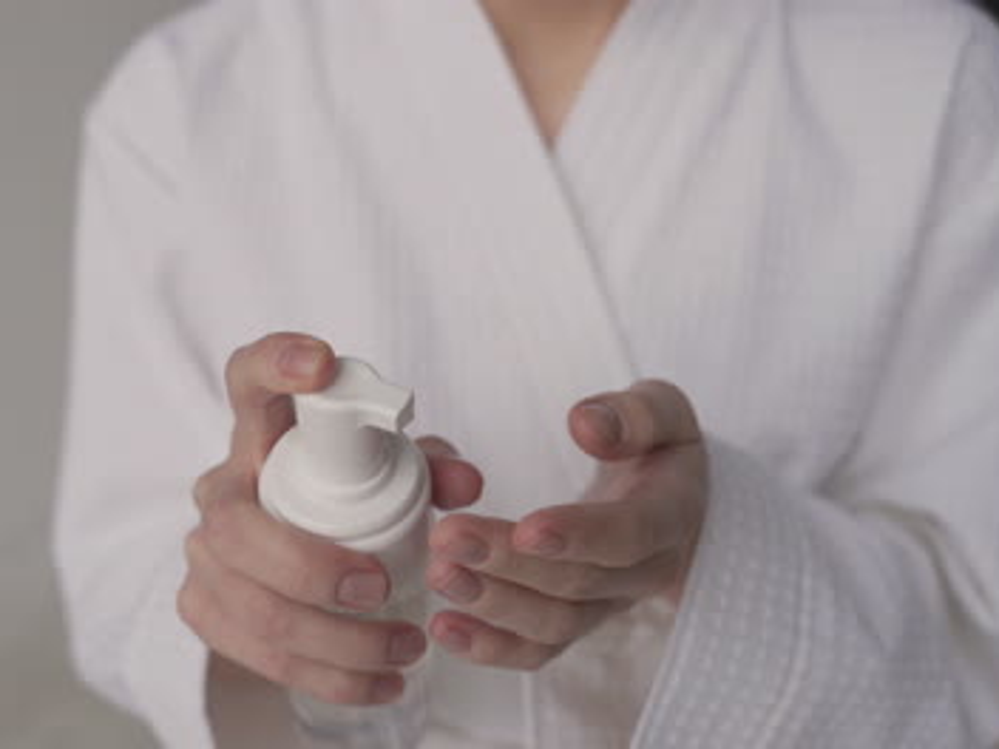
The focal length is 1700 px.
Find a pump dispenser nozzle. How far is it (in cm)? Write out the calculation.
Location: (350, 424)
Opposite edges: (322, 478), (378, 375)
Size in the image = √((378 - 322)² + (478 - 375)²) = 117 px
Actual size ≈ 3.2 cm
Distance = focal length × actual size / size in the image = 1700 × 3.2 / 117 = 46.5 cm
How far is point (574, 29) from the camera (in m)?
0.693
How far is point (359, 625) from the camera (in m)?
0.519
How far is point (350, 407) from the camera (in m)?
0.460
